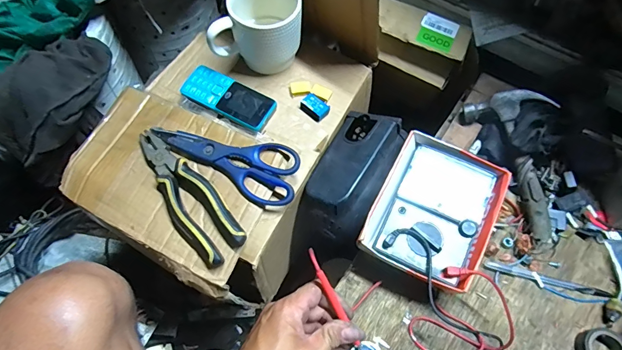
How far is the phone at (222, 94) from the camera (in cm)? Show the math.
Edge pixels: (188, 77), (270, 118)
Real size parallel to the image plane ≈ 12.6 cm
Apparent size = √((270 − 188)² + (118 − 77)²) = 92 px
Focal length ≈ 390 px
Depth = focal length × real size / apparent size = 390 × 12.6 / 92 = 53.4 cm
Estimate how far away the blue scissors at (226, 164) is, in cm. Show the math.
Edge pixels: (155, 135), (297, 154)
Real size parallel to the image plane ≈ 17.9 cm
Apparent size = √((297 − 155)² + (154 − 135)²) = 143 px
Depth = focal length × real size / apparent size = 390 × 17.9 / 143 = 48.8 cm
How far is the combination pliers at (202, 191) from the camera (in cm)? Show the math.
Edge pixels: (139, 137), (222, 258)
Real size parallel to the image plane ≈ 17.7 cm
Apparent size = √((222 − 139)² + (258 − 137)²) = 147 px
Depth = focal length × real size / apparent size = 390 × 17.7 / 147 = 47.0 cm
